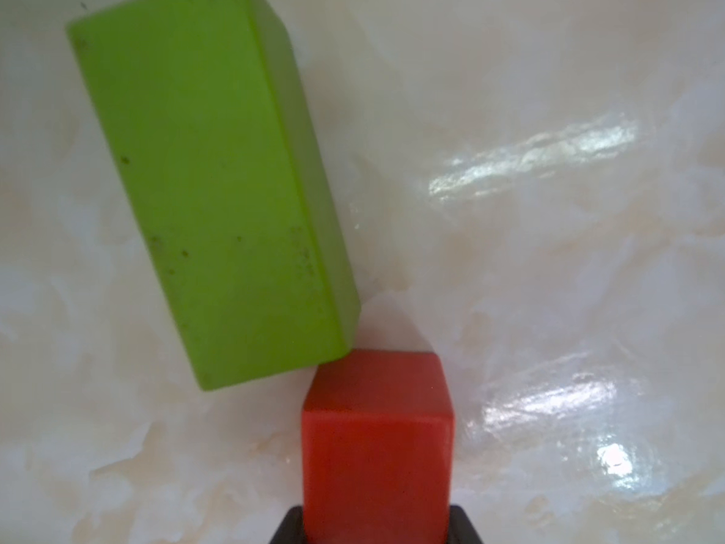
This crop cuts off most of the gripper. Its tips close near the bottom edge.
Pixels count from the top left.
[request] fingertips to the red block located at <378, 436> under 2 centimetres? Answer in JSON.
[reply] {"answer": false}
